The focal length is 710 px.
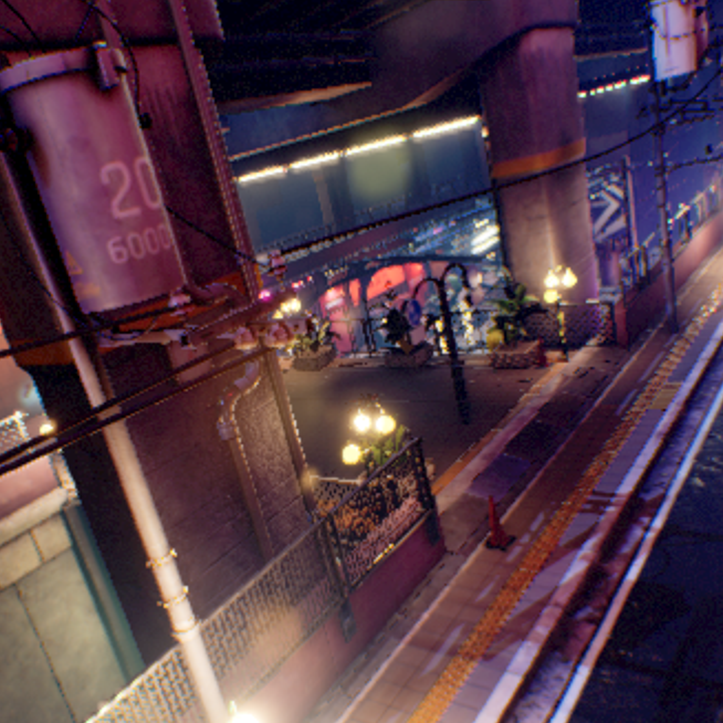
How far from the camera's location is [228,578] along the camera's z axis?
30.7 ft

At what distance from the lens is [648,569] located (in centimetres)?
1013

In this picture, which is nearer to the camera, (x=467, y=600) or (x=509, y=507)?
(x=467, y=600)

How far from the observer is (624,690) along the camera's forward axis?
318 inches

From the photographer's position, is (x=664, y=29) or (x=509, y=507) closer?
(x=509, y=507)

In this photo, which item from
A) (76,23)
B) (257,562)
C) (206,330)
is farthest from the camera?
(257,562)

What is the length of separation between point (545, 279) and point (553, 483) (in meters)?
8.16

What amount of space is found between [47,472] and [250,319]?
14417mm

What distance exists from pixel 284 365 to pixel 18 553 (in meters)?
10.5

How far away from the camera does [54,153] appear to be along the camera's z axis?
15.1 ft

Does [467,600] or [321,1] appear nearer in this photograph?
[467,600]

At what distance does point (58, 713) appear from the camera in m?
16.7

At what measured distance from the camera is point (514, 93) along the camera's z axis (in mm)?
18157

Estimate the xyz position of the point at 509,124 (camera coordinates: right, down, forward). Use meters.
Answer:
(3.66, -5.86, 18.47)

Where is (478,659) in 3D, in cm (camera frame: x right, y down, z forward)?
(146, 377, 873)

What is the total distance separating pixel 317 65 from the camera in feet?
56.5

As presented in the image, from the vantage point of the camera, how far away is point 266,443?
10035 mm

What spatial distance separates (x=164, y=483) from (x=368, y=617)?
332 centimetres

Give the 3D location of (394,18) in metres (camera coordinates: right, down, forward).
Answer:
(0.84, -9.33, 20.27)

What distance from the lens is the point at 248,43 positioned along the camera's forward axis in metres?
15.4

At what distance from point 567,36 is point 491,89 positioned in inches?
116

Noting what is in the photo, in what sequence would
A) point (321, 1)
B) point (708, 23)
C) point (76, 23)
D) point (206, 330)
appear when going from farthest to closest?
point (708, 23) > point (321, 1) > point (76, 23) > point (206, 330)

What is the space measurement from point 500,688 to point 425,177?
69.0 meters
